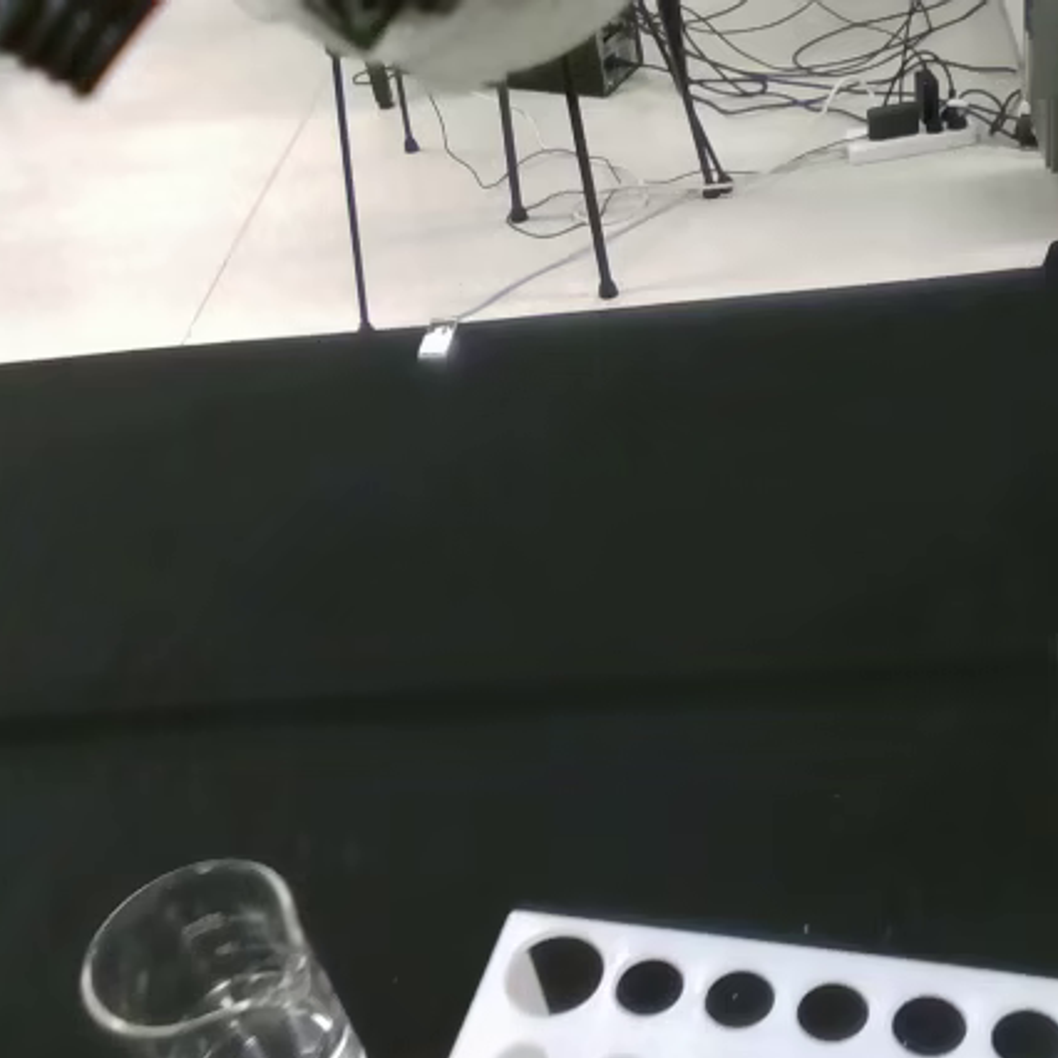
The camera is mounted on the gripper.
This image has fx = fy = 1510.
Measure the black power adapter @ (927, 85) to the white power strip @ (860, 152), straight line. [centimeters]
Around 17.6 centimeters
